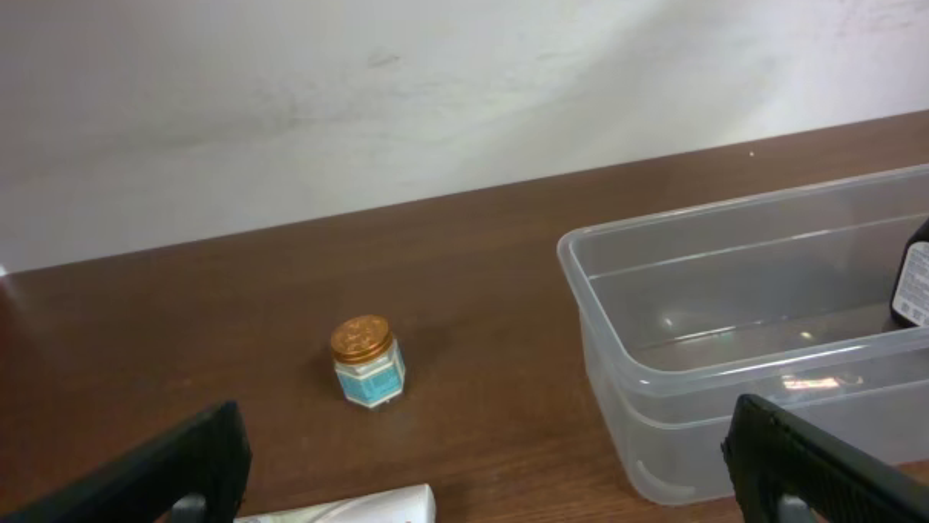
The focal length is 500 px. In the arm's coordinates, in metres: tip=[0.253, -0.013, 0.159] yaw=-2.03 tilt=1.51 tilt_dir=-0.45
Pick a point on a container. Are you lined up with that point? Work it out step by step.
Container: pixel (721, 302)
Spot straight below the gripper: below the image
Error right in the image ≈ 0.139 m
Error up in the image ≈ 0.209 m
Image right, in the arm's axes = (cos(yaw), sin(yaw)) = (cos(-2.03), sin(-2.03)) = (-0.443, -0.896)
Image up, in the arm's axes = (-sin(yaw), cos(yaw)) = (0.896, -0.443)
Move = error right × image right + error up × image up = 0.139 × (-0.443, -0.896) + 0.209 × (0.896, -0.443) = (0.126, -0.217) m
Target = tip + move = (0.253, -0.013) + (0.126, -0.217) = (0.379, -0.230) m
Distance to move = √(0.126² + (-0.217)²) = 0.251 m
Lined up (within 0.02 m)? 0.251 ≥ 0.02, so no
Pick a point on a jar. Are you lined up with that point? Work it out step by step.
Jar: pixel (368, 364)
Spot straight below the gripper: below the image
Error right in the image ≈ -0.096 m
Error up in the image ≈ 0.171 m
Image right, in the arm's axes = (cos(yaw), sin(yaw)) = (cos(-2.03), sin(-2.03)) = (-0.443, -0.896)
Image up, in the arm's axes = (-sin(yaw), cos(yaw)) = (0.896, -0.443)
Move = error right × image right + error up × image up = -0.096 × (-0.443, -0.896) + 0.171 × (0.896, -0.443) = (0.196, 0.010) m
Target = tip + move = (0.253, -0.013) + (0.196, 0.010) = (0.449, -0.003) m
Distance to move = √(0.196² + 0.010²) = 0.196 m
Lined up (within 0.02 m)? 0.196 ≥ 0.02, so no
